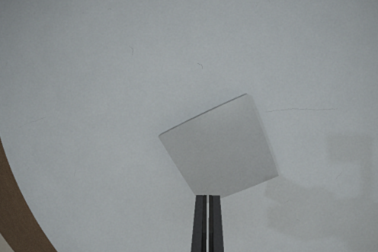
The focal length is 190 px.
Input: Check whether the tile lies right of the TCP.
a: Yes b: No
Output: a
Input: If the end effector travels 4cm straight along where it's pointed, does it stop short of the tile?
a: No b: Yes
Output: b
